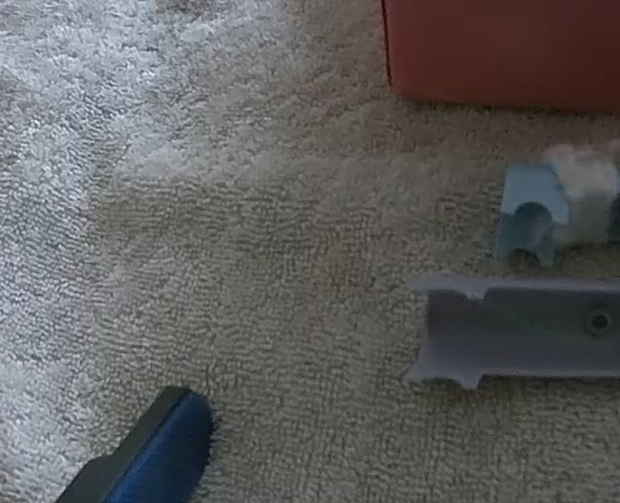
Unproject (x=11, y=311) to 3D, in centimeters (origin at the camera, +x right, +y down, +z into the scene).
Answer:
(-7.3, 1.5, 13.0)

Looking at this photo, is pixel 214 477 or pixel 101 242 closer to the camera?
pixel 214 477

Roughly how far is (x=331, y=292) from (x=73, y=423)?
0.062 metres

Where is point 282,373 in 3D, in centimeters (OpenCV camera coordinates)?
(-0.6, 2.4, 11.4)

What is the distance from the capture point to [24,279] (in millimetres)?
134

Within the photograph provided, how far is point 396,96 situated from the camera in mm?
146

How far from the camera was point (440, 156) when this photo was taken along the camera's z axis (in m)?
0.133

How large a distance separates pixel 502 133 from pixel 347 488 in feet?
0.288

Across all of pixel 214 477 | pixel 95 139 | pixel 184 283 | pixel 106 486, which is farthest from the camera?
pixel 95 139

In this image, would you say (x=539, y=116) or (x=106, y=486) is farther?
(x=539, y=116)

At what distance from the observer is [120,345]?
124 mm

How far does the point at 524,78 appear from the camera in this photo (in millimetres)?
130

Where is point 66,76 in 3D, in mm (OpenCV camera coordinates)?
(-76, -51, 165)

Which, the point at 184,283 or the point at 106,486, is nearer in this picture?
the point at 106,486

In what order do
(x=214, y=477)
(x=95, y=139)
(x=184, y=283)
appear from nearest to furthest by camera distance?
(x=214, y=477), (x=184, y=283), (x=95, y=139)

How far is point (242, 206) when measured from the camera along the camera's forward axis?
13.7 centimetres

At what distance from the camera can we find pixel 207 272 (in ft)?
0.424

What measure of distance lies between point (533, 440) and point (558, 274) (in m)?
0.035

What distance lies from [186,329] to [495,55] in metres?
0.092

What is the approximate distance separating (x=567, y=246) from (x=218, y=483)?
84 millimetres

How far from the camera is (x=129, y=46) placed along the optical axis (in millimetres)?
174

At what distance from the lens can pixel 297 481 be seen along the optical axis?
0.103 m

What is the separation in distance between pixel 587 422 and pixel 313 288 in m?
0.060
